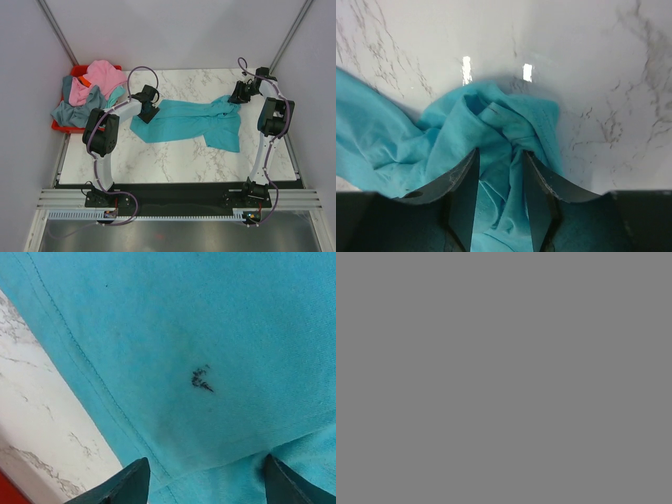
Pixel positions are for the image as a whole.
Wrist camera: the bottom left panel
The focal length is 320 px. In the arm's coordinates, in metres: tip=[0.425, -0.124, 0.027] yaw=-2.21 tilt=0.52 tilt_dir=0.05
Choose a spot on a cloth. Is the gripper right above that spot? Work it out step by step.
Cloth: pixel (202, 379)
Spot straight below the gripper: (212, 453)
Error right in the picture ~ -0.004 m
Error up in the picture ~ 0.038 m
Picture right, in the arm's axes = (cos(yaw), sin(yaw)) = (cos(-2.21), sin(-2.21)) = (-0.597, -0.803)
Picture up, in the arm's axes = (-sin(yaw), cos(yaw)) = (0.803, -0.597)
Move = error right * picture right + error up * picture up = -0.004 * (-0.597, -0.803) + 0.038 * (0.803, -0.597) = (0.033, -0.019) m
New position = tip + move = (0.425, -0.124) + (0.033, -0.019) = (0.458, -0.143) m
Distance to move = sqrt(0.033**2 + (-0.019)**2) = 0.038 m
Lined up (within 0.02 m)? 0.038 >= 0.02, so no
